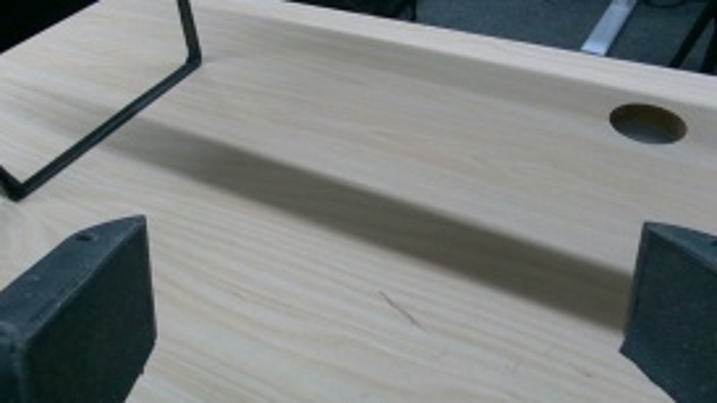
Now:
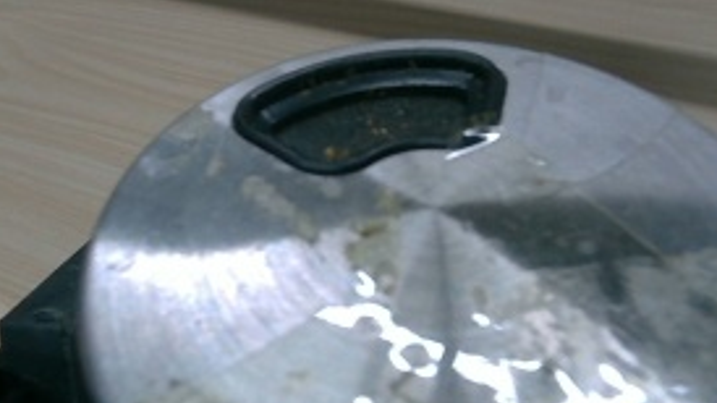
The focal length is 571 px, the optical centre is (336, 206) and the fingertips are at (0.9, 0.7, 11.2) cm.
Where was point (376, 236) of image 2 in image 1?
out of view
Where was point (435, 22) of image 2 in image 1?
[463, 239]
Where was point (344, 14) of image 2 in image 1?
[383, 224]
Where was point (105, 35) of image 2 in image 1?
[178, 235]
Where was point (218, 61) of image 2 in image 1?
[276, 276]
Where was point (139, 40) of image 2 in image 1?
[207, 244]
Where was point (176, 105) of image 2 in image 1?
[242, 328]
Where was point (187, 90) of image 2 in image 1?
[250, 310]
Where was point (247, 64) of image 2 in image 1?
[302, 282]
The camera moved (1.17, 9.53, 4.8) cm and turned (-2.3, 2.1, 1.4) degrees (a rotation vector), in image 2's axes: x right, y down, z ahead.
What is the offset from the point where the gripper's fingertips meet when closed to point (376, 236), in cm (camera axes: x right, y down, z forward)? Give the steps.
Same point in image 1: out of view, so can't triangulate
Depth by eye ~ 6.5 cm
Right of the camera = (x - centre x) * depth / focal length = (376 - 336) * 6.5 / 571 = 0.5 cm
Down from the camera = (y - centre y) * depth / focal length = (236 - 206) * 6.5 / 571 = 0.3 cm
Offset = (right, down, depth) - fingertips = (0.5, 0.3, 6.5) - (0.9, 0.7, 11.2) = (-0.4, -0.4, -4.7) cm
Between the fingers? maybe
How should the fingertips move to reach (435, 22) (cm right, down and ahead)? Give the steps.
Same point in image 1: (463, 239)
Lens distortion: small
Corrected for the turn = (463, 239) rotated by (2.3, -2.1, -1.4) degrees = (442, 213)
Disparity in y = 213 - 22 = 191 px
Pixels from centre = 213 - 206 = 7 px
Depth = (focal length * move down - pixels from centre * move ahead) / disparity = (571 * 9.53 - 7 * 4.8) / 191 = (5441.63 - 33.6) / 191 = 5408.03 / 191 = 28.3 cm
Right of the camera = (x - centre x) * depth / focal length = (435 - 336) * 28.3 / 571 = 4.9 cm
Down from the camera = (y - centre y) * depth / focal length = (22 - 206) * 28.3 / 571 = -9.1 cm
Offset = (right, down, depth) - fingertips = (4.9, -9.1, 28.3) - (0.9, 0.7, 11.2) = (4.0, -9.8, 17.1) cm
Between the fingers? no
